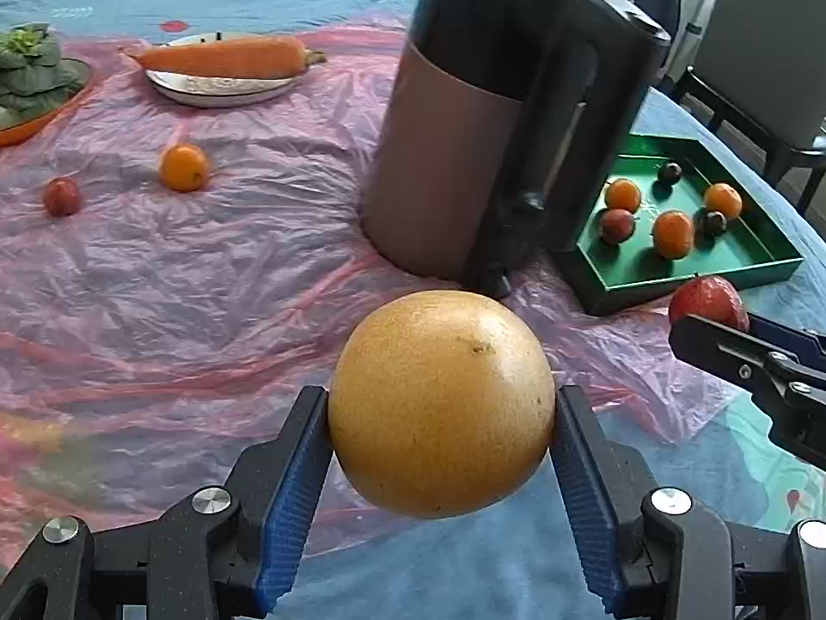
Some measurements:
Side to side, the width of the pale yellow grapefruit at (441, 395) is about 4.7 cm.
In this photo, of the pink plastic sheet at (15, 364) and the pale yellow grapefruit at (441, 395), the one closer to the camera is the pale yellow grapefruit.
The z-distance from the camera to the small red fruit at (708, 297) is 19.1 cm.
